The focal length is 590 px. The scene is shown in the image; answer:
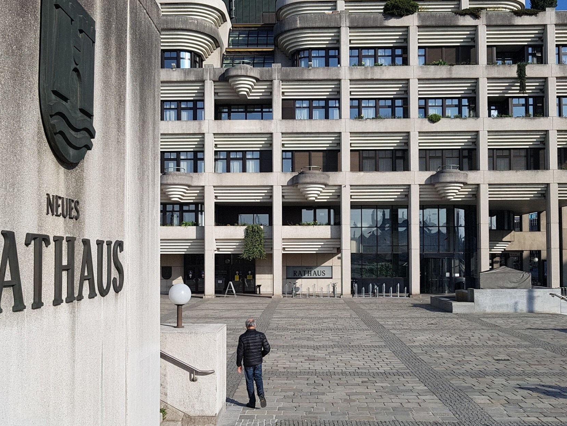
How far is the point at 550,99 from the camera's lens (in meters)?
37.1

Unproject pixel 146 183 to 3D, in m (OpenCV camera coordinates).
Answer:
(-1.80, -0.39, 7.87)

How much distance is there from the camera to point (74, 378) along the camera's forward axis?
5567 mm

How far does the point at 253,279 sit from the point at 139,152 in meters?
34.7

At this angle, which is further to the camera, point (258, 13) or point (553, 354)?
point (258, 13)

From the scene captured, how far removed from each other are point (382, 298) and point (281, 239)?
24.7ft

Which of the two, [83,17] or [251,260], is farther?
[251,260]

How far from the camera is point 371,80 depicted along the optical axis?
3814 cm

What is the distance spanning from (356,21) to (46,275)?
1426 inches

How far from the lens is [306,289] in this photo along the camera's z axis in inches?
1603

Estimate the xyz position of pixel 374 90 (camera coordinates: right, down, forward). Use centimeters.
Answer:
(603, -806, 3841)

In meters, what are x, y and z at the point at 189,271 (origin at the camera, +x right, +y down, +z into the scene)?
(-6.63, 4.17, 42.13)

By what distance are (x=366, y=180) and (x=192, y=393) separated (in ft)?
94.3

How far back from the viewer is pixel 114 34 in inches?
266

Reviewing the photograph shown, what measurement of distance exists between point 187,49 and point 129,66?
33.7 metres

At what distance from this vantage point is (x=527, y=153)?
38122 mm

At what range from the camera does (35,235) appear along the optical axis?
4.88 meters

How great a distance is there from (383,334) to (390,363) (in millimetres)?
5309

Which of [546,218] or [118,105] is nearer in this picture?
[118,105]

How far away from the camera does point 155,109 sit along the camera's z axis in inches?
332

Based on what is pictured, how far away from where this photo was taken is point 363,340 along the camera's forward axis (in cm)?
1946

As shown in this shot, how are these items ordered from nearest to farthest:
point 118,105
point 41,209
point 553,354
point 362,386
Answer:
point 41,209 < point 118,105 < point 362,386 < point 553,354

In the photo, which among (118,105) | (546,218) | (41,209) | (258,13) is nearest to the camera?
(41,209)
